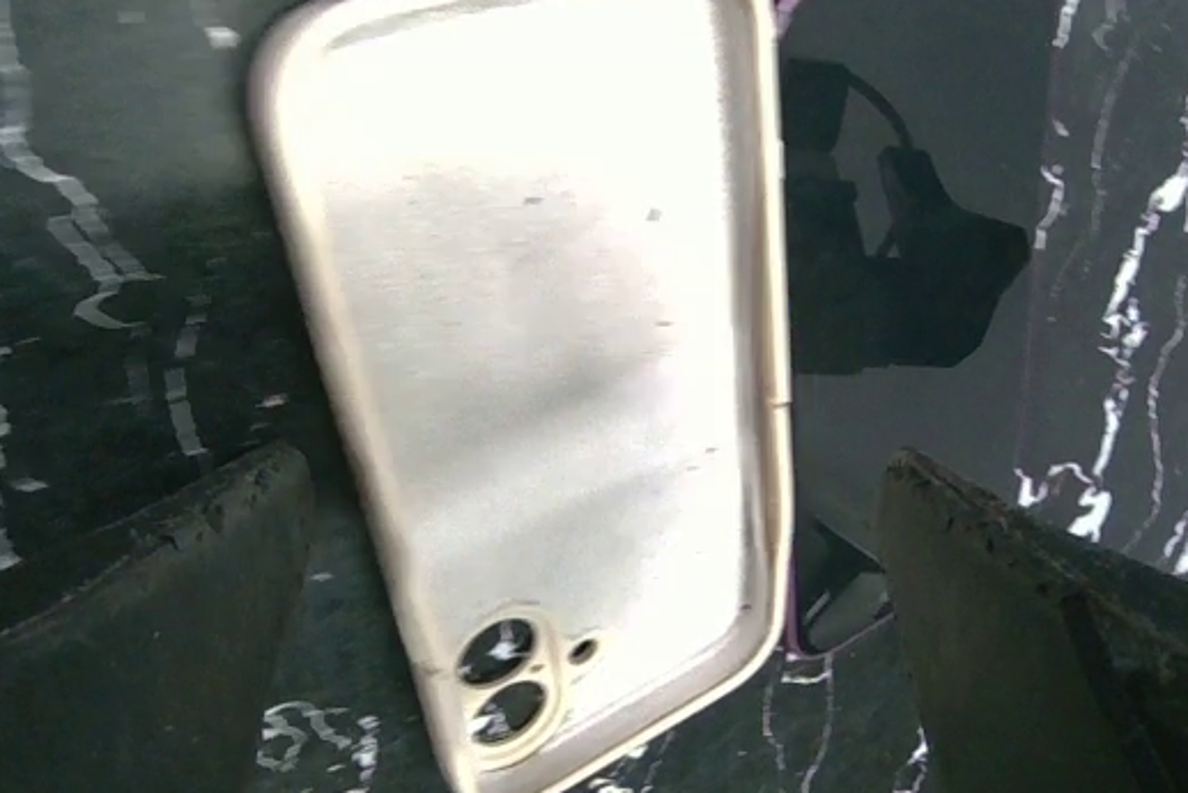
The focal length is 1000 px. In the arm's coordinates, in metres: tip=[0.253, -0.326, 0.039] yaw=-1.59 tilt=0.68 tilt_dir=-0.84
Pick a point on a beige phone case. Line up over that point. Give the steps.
Beige phone case: at (545, 343)
Spot straight below the gripper: (526, 410)
Gap right in the picture ≈ 0.004 m
Gap up in the picture ≈ 0.011 m
Picture right, in the arm's axes = (cos(yaw), sin(yaw)) = (cos(-1.59), sin(-1.59)) = (-0.019, -1.000)
Picture up, in the arm's axes = (-sin(yaw), cos(yaw)) = (1.000, -0.019)
Move = gap right × picture right + gap up × picture up = 0.004 × (-0.019, -1.000) + 0.011 × (1.000, -0.019) = (0.011, -0.004) m
Goal = tip + move = (0.253, -0.326) + (0.011, -0.004) = (0.264, -0.330) m
Length of the move = √(0.011² + (-0.004)²) = 0.012 m
Lined up already (within 0.02 m)? 0.012 < 0.02, so yes
